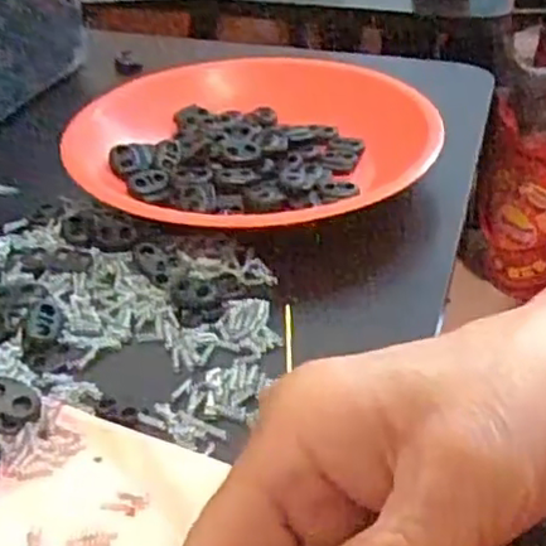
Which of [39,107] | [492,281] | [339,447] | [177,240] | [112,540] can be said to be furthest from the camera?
[492,281]

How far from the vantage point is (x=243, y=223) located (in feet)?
1.16

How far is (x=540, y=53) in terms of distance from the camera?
1305 mm

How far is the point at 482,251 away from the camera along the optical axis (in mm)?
1430

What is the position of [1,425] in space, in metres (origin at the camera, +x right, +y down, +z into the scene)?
(-0.093, 0.054, 0.282)

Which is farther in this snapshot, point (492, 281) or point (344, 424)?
point (492, 281)

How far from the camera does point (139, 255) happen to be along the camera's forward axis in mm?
366

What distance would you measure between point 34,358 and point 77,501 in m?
0.08

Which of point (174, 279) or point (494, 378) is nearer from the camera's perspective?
point (494, 378)

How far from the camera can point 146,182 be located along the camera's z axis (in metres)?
0.41

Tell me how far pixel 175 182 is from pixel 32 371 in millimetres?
135

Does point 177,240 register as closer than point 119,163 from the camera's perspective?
Yes

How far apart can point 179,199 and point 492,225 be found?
1.09 metres

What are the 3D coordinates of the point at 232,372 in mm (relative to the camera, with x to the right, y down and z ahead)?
(-15, 39, 303)

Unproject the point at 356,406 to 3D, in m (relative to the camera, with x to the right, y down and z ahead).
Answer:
(0.018, 0.029, 0.167)

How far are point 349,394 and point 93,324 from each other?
0.19 metres

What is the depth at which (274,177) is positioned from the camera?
0.41 m

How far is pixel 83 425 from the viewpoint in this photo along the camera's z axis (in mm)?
286

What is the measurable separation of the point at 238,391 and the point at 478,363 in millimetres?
137

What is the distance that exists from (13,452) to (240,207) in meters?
0.17

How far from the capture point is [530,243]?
1.41 meters

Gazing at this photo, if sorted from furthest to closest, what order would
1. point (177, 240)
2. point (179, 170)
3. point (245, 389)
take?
point (179, 170) > point (177, 240) > point (245, 389)

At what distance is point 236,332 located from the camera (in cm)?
32.5
